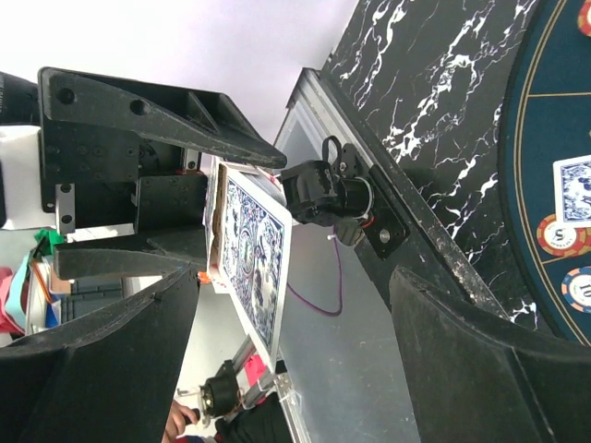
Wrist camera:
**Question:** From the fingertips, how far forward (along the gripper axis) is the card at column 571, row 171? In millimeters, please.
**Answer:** Roughly 170 millimeters.

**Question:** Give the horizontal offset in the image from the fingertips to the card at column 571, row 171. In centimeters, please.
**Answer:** 25.4 centimeters to the right.

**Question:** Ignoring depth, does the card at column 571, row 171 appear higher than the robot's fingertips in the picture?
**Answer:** Yes.

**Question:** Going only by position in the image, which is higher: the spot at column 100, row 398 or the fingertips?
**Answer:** The fingertips.

